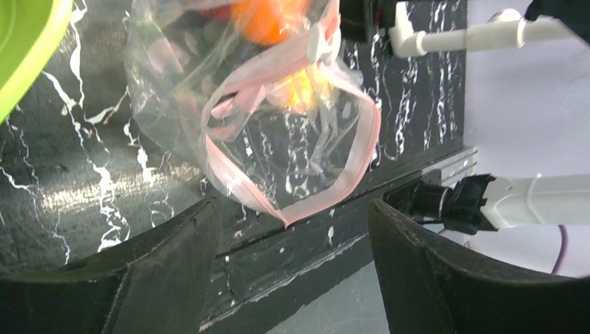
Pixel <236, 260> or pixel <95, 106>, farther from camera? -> Pixel <236, 260>.
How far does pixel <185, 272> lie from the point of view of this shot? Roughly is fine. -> 10 cm.
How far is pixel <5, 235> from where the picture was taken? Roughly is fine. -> 23 cm.
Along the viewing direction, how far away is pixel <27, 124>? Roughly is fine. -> 23 cm.
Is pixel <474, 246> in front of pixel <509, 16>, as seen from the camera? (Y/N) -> N.
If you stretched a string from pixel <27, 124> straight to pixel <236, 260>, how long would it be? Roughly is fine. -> 23 cm.
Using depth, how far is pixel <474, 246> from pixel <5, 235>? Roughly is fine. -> 91 cm.
